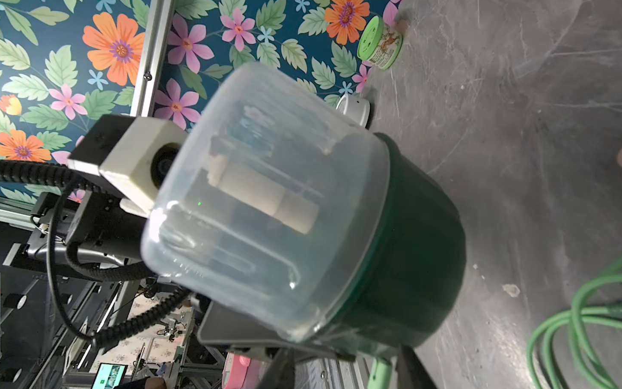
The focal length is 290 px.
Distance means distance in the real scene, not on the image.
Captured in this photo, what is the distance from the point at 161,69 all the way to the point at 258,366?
0.651 m

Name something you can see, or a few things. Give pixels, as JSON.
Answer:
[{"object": "green plug", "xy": [376, 375]}, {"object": "cable", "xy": [579, 350]}]

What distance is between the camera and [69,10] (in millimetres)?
548

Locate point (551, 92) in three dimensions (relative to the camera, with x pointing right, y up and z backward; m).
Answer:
(0.193, 0.076, -0.216)

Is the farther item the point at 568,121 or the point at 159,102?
the point at 159,102

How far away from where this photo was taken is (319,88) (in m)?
0.658

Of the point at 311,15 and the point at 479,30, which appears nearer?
the point at 479,30

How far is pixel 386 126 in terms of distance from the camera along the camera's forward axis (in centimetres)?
45.2

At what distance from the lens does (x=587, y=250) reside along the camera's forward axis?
16.6 cm

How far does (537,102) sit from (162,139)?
274mm

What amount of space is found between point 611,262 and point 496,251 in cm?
7.3

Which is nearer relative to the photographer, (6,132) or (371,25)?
(371,25)

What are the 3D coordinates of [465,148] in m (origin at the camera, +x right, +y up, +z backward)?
(0.160, 0.045, -0.284)

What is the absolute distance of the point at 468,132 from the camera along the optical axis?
288 mm

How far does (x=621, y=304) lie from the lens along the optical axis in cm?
14.5

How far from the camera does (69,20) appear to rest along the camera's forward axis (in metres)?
0.554

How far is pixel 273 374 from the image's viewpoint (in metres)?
0.084

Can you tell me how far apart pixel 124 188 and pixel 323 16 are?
1.892ft
